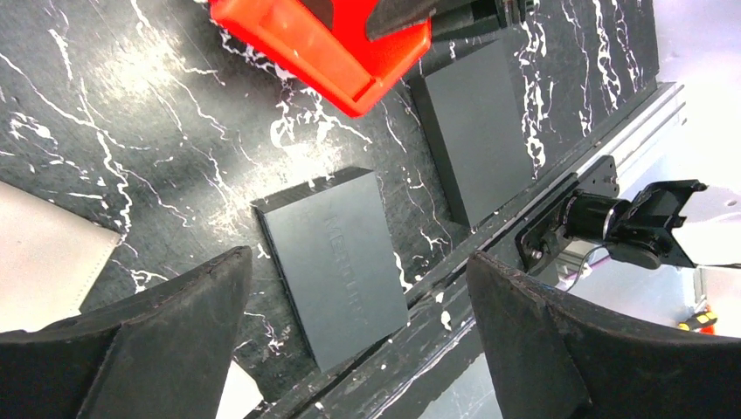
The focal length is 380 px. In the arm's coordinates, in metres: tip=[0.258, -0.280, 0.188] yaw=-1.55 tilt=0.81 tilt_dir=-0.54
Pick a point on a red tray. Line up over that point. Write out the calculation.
Red tray: at (348, 65)
Going straight down, the gripper lands at: (251, 193)
Gap right in the image ≈ 0.030 m
Gap up in the image ≈ 0.083 m
Image right, in the arm's axes = (cos(yaw), sin(yaw)) = (cos(-1.55), sin(-1.55)) = (0.021, -1.000)
Image up, in the arm's axes = (-sin(yaw), cos(yaw)) = (1.000, 0.021)
Move = gap right · image right + gap up · image up = 0.030 · (0.021, -1.000) + 0.083 · (1.000, 0.021) = (0.084, -0.028) m
New position = tip + move = (0.258, -0.280) + (0.084, -0.028) = (0.342, -0.308) m
Length of the move = √(0.084² + (-0.028)²) = 0.089 m
Lined up to begin with (within 0.02 m)? 0.089 ≥ 0.02, so no
